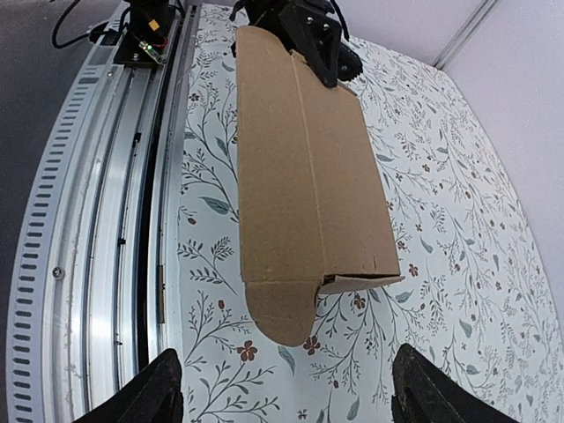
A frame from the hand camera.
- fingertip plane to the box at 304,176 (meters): 0.105
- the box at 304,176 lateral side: right
